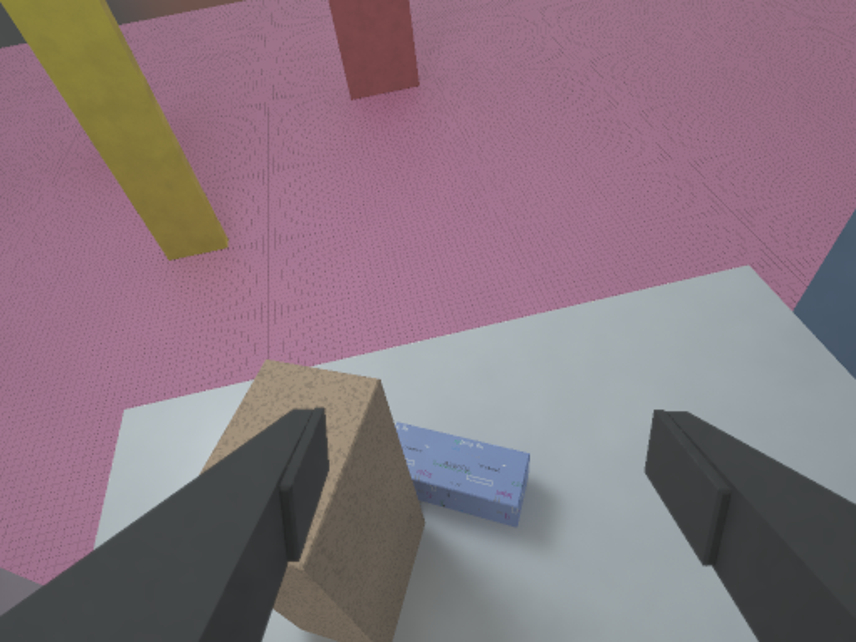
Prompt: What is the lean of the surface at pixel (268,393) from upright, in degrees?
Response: 90°

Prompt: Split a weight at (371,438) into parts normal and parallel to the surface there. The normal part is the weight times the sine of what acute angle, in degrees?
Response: 0°

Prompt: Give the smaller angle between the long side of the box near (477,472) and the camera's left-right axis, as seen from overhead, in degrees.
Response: 18°

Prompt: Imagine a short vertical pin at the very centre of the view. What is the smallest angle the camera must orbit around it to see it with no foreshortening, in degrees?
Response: 48°

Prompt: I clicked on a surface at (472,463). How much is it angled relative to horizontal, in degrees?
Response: 0°

